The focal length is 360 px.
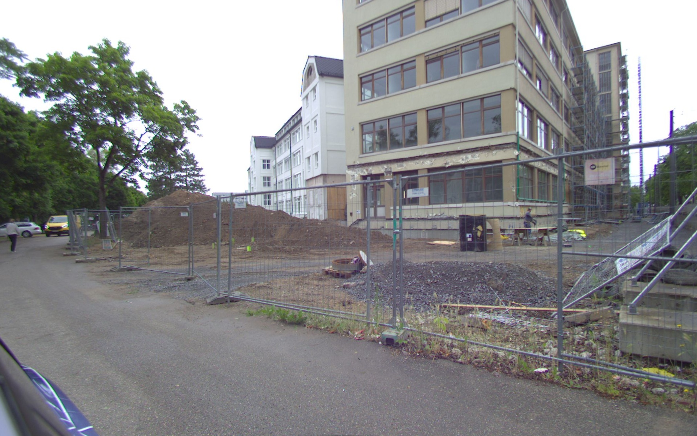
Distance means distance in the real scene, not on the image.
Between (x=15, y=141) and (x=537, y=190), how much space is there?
3774cm

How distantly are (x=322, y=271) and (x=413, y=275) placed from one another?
13.2 ft

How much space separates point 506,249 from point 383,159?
1411 cm

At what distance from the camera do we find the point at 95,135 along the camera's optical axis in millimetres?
18817

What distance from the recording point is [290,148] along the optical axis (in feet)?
221

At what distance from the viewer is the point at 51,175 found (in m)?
29.4

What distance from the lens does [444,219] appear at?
82.3ft

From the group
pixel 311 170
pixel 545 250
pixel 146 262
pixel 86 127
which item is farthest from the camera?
pixel 311 170

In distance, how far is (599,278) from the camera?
23.2 feet

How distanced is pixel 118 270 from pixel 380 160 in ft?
66.7

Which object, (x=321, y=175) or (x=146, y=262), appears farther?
(x=321, y=175)

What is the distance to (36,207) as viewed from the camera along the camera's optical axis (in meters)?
46.8

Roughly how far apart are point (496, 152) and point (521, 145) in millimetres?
1970

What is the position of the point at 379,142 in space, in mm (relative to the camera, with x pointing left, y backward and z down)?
(-3460, -34008, -6724)

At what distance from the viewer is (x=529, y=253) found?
13585 mm

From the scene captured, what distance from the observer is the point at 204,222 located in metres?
21.3

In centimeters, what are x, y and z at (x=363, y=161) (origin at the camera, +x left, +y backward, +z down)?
(-165, -2924, -429)

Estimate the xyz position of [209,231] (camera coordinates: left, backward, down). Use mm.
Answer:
(7631, -20663, 831)

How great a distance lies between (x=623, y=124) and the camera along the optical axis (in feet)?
214

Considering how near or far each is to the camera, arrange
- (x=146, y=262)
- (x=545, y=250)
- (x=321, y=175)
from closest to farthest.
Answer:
(x=146, y=262) → (x=545, y=250) → (x=321, y=175)

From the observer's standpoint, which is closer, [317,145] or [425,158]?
[425,158]

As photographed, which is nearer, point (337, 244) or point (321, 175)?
point (337, 244)

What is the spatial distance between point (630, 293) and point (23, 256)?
22445mm
